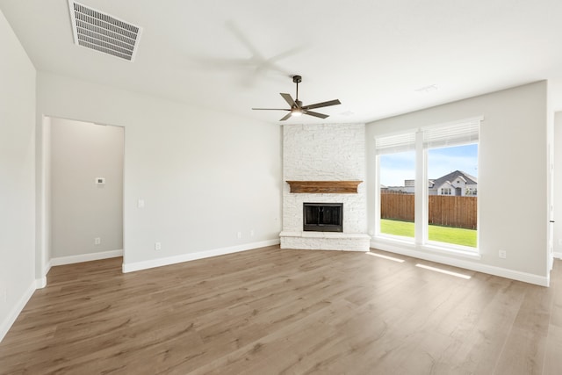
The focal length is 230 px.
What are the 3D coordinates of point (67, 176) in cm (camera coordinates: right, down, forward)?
(-392, -21, 420)

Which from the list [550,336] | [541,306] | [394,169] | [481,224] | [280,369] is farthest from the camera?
[394,169]

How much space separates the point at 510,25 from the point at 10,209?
17.3 ft

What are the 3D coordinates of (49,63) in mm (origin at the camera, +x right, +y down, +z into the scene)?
(-2989, -1599, 2965)

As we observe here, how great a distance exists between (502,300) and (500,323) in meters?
0.69

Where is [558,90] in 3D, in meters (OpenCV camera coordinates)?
(4.38, -1.52, 3.62)

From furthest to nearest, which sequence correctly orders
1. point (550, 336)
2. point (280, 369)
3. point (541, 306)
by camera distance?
point (541, 306) → point (550, 336) → point (280, 369)

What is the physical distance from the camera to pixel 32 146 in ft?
9.78

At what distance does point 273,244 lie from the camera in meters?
5.63

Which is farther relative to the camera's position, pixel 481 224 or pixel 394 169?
pixel 394 169

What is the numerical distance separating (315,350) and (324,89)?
3452 millimetres

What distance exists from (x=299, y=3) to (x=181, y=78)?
2.13 m

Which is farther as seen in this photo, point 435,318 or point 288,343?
point 435,318

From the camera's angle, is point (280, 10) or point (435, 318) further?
point (435, 318)

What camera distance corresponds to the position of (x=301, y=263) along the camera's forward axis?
168 inches

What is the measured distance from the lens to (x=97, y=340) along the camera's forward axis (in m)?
2.11

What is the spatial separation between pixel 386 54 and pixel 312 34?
38.6 inches

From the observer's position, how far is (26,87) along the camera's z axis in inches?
110

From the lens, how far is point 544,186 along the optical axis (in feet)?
10.9

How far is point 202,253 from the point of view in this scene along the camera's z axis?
458cm

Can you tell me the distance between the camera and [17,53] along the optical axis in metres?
2.47

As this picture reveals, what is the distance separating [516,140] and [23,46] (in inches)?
264

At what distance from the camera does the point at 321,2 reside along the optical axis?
195cm
